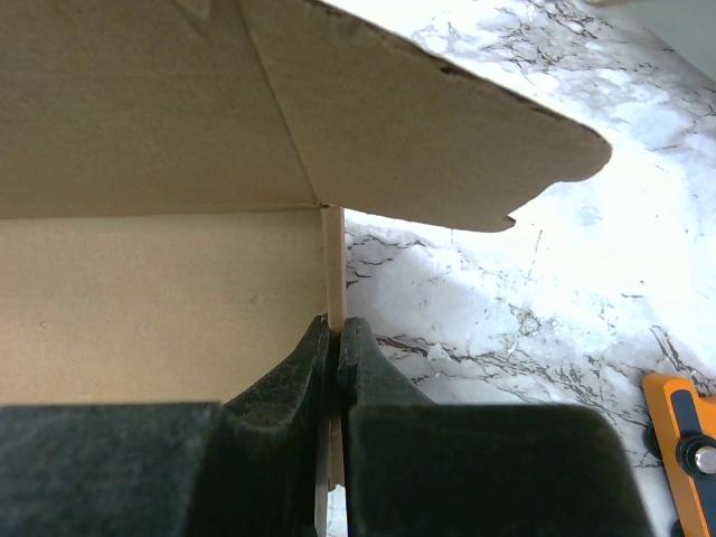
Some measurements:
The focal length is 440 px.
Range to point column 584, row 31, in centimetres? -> I'd estimate 20 centimetres.
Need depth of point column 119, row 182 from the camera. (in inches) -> Roughly 5 inches.
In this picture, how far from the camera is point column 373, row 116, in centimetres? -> I'd say 7 centimetres.
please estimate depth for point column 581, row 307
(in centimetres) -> Estimated at 19 centimetres.
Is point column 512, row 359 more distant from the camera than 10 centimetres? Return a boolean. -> true
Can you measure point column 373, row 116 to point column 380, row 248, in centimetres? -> Straight line: 14 centimetres.
